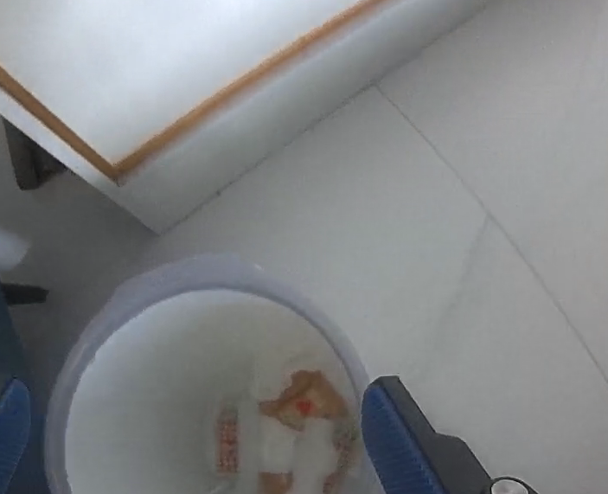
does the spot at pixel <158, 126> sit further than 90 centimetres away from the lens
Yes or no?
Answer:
no
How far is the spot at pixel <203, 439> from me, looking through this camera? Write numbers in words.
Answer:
forty-five centimetres
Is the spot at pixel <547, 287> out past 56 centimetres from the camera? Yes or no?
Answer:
no
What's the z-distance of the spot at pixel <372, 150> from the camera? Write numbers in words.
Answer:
fifty-three centimetres
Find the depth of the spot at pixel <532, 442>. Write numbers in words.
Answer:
forty centimetres
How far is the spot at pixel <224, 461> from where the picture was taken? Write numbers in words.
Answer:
forty-five centimetres
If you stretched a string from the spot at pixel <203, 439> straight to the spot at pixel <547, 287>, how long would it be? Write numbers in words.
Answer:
thirty-four centimetres
